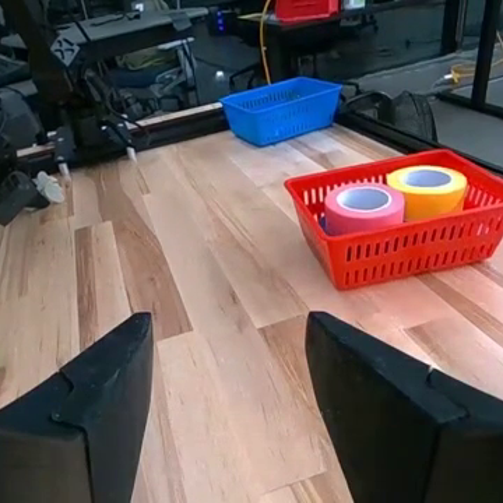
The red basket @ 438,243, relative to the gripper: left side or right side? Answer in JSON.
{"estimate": "right"}
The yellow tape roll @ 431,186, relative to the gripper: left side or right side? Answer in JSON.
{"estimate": "right"}
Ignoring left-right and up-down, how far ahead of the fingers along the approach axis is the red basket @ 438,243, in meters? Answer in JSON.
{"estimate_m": 0.223}
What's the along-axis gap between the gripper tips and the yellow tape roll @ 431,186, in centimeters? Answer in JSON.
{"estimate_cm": 27.2}
